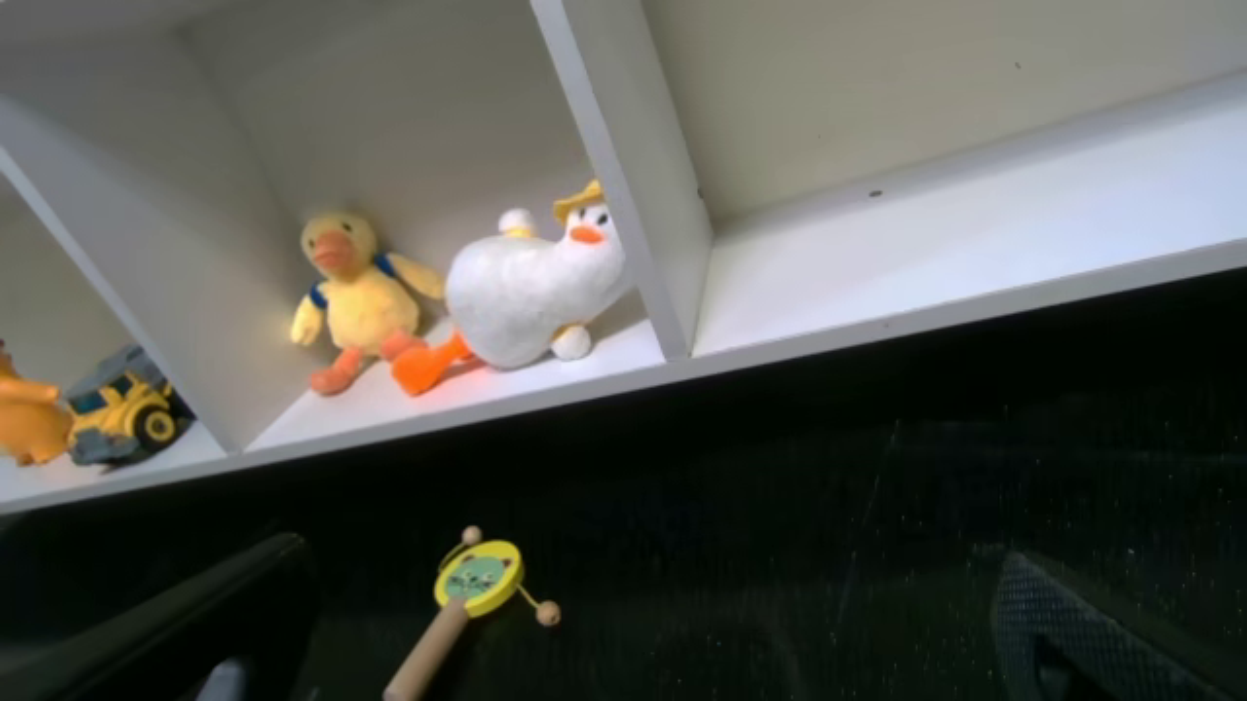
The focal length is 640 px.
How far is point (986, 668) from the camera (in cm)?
8.6
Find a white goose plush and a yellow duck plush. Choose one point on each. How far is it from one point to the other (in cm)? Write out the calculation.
White goose plush: at (530, 285), depth ≈ 34.4 cm
Yellow duck plush: at (365, 302), depth ≈ 46.0 cm
Gap across the image ≈ 13.6 cm
Depth gap = 46.0 - 34.4 = 11.6 cm
Total distance = sqrt(gap across the image^2 + depth gap^2) = sqrt(13.6^2 + 11.6^2) = 17.9 cm
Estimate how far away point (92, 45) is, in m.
0.39
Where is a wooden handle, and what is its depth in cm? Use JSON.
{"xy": [431, 651], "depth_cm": 31.4}
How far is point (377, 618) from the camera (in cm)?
37.2
